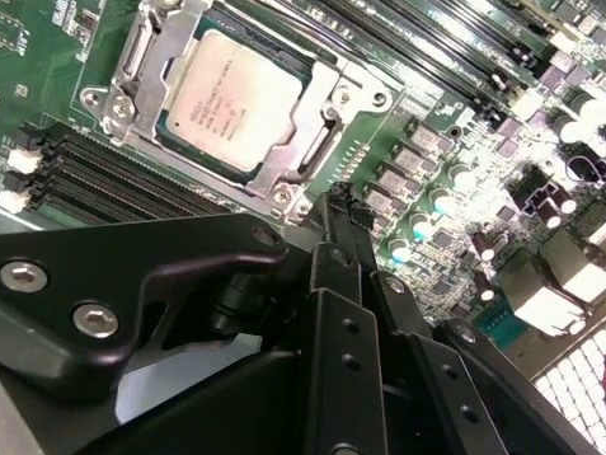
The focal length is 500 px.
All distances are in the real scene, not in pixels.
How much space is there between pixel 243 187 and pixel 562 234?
134 mm

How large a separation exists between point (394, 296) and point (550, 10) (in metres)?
0.119

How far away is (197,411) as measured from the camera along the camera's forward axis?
0.228 feet

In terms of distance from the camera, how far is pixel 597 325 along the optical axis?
0.195m

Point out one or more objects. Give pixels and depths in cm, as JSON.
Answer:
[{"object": "cpu cover", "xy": [172, 5], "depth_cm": 17.1}]

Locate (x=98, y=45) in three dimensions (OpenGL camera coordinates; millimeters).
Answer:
(-74, 66, -185)

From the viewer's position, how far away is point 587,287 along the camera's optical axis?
194 millimetres

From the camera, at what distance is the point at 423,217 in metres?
0.209

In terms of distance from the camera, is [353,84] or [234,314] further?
[353,84]

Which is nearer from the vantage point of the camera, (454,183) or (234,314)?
(234,314)

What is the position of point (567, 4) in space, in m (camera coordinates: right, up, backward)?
(0.088, 0.074, -0.170)

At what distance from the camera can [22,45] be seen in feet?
0.610

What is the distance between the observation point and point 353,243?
138 mm

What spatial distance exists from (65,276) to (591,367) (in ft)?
0.627

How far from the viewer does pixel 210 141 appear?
193mm

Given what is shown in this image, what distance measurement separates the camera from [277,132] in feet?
0.626

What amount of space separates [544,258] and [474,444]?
15.9cm

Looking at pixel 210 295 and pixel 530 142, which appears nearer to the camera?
pixel 210 295
